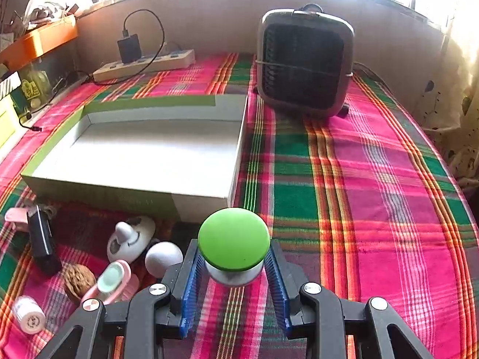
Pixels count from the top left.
the green-topped knob near (234, 237) - width (mm): 32
nearest to cam (the green-topped knob near (234, 237)|the dark heater near (305, 50)): green-topped knob
